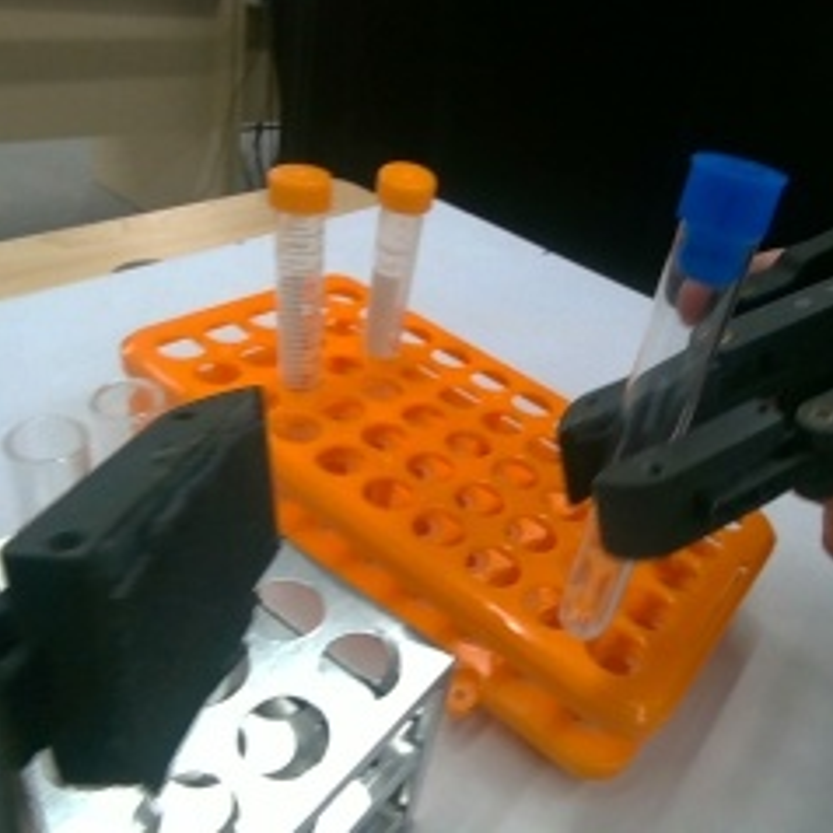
What's the length of the vector from the orange plastic rack at (425,509) to the blue cap at (733,187) (meters)? Roughly is fine. Answer in JSON.
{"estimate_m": 0.16}
Estimate depth: the blue cap at (733,187). In meters, please. Roughly is fine. Answer in JSON.
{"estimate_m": 0.13}
Does the blue cap at (733,187) measure less than 0.03 m from side to side? Answer in JSON.
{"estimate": true}
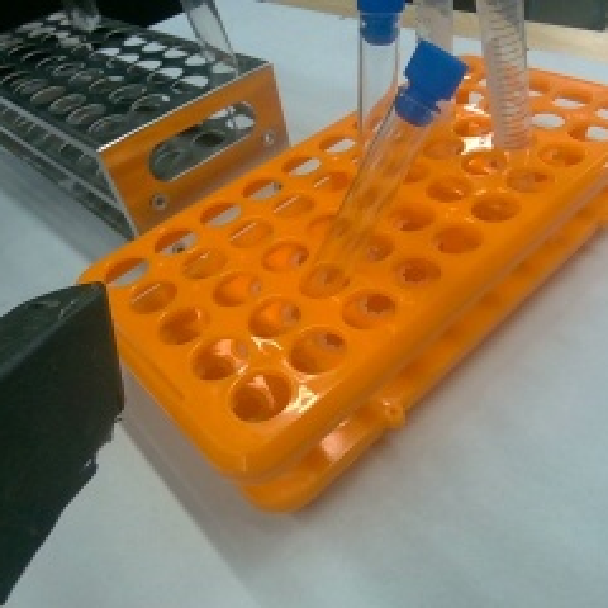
What's the length of the vector from the blue cap at (437,69) to the orange rack at (282,373) (meters)? Roughly is fine. Answer in JSON.
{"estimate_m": 0.10}
Estimate depth: the blue cap at (437,69). In meters, please. Roughly is fine. Answer in JSON.
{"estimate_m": 0.15}
